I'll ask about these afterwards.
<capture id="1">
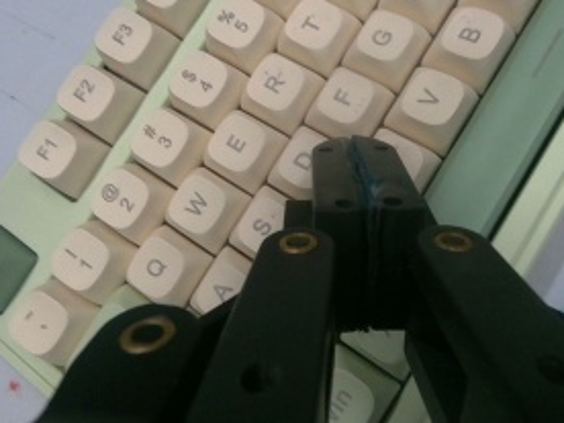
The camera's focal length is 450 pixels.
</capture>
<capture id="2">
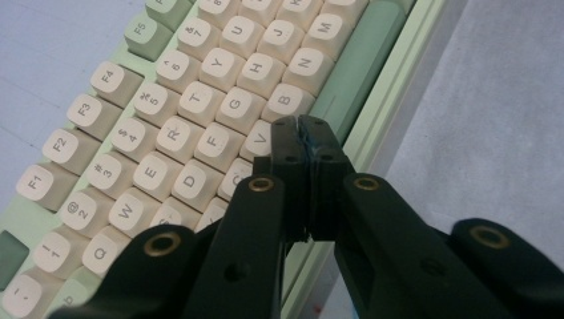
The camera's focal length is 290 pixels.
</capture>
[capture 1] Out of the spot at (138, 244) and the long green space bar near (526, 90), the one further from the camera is the spot at (138, 244).
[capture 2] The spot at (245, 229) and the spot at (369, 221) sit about 2.8 centimeters from each other.
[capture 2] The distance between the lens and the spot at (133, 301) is 4.8 centimeters.
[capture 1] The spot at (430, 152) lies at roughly 13.0 centimeters from the camera.
